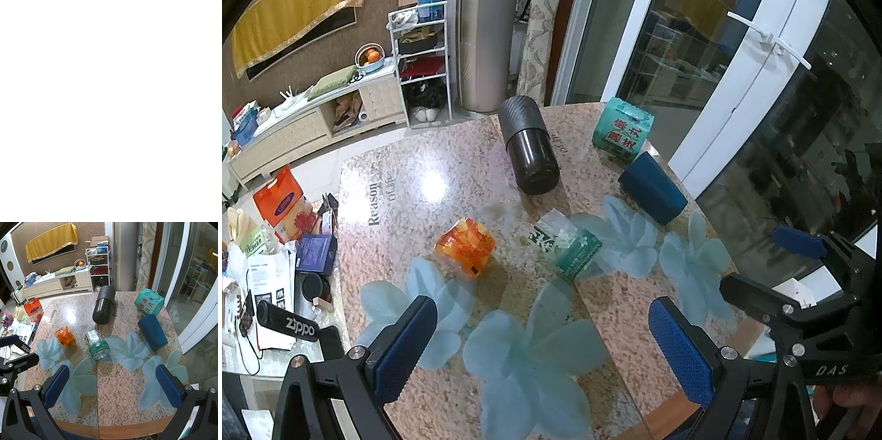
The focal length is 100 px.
Question: Which is the closer of the two, the black flask at (103, 306) or the orange packet at (64, 336)?
Answer: the orange packet

Question: Estimate the distance between the camera and the spot at pixel (134, 279). [mm]
Answer: 1610 mm

Question: How far would I have to move to get from the spot at pixel (134, 279) to the teal tissue pack at (149, 304) in a straight line (mm)?
Answer: 1521 mm

